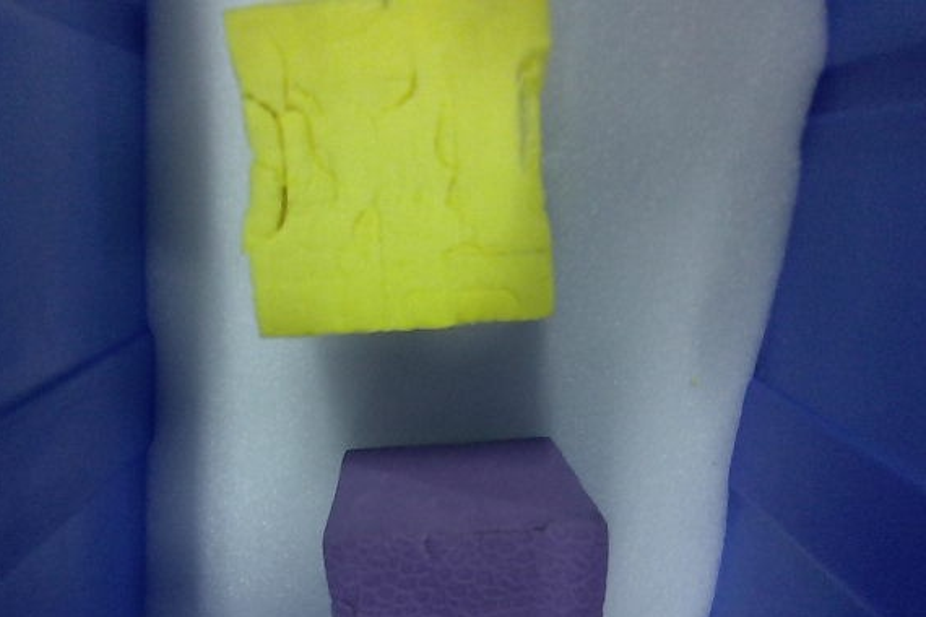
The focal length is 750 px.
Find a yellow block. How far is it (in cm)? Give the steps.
Position in the image: (398, 161)
Opposite edges: (250, 171), (541, 155)
Apparent size = √((541 − 250)² + (171 − 155)²) = 291 px
True size ≈ 5.5 cm
Depth = focal length × true size ÷ apparent size = 750 × 5.5 ÷ 291 = 14.2 cm
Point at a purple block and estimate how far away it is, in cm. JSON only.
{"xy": [468, 603], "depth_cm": 16.3}
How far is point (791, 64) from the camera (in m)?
0.189
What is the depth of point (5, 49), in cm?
13.5
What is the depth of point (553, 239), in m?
0.200
